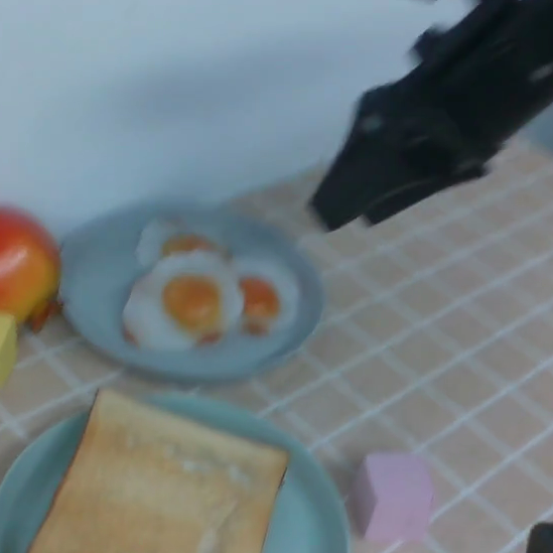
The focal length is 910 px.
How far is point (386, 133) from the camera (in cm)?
46.2
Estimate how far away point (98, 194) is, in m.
0.648
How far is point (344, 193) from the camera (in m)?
0.488
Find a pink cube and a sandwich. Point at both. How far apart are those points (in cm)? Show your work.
Pink cube: pixel (391, 504), depth ≈ 49.4 cm
Sandwich: pixel (153, 531), depth ≈ 45.8 cm
Gap in the image plane ≈ 12.6 cm
Depth gap = 49.4 - 45.8 = 3.6 cm
Straight-line distance = sqrt(gap in the image plane^2 + depth gap^2) = sqrt(12.6^2 + 3.6^2) = 13.1 cm
